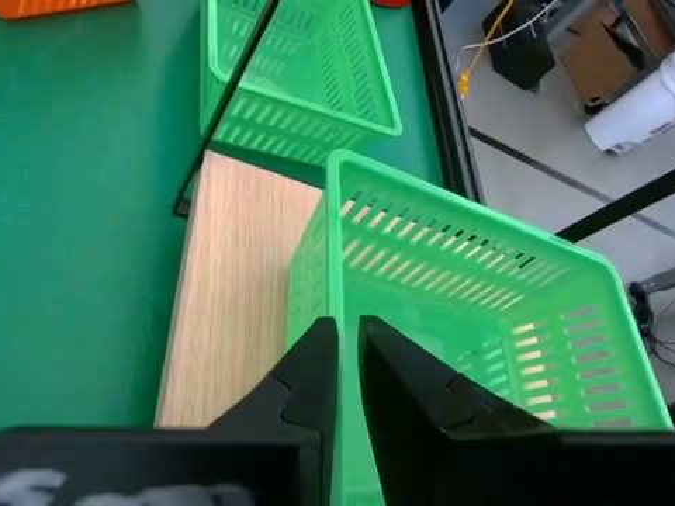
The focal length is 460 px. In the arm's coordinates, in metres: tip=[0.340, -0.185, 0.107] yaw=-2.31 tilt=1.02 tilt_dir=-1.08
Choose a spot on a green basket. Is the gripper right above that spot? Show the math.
Green basket: pixel (468, 294)
Where the gripper would land: (200, 425)
Error right in the image ≈ 0.102 m
Error up in the image ≈ 0.058 m
Image right, in the arm's axes = (cos(yaw), sin(yaw)) = (cos(-2.31), sin(-2.31)) = (-0.674, -0.739)
Image up, in the arm's axes = (-sin(yaw), cos(yaw)) = (0.739, -0.674)
Move = error right * image right + error up * image up = 0.102 * (-0.674, -0.739) + 0.058 * (0.739, -0.674) = (-0.026, -0.114) m
New position = tip + move = (0.340, -0.185) + (-0.026, -0.114) = (0.314, -0.299) m
Length of the move = sqrt((-0.026)^2 + (-0.114)^2) = 0.117 m
Lined up (within 0.02 m)? 0.117 >= 0.02, so no
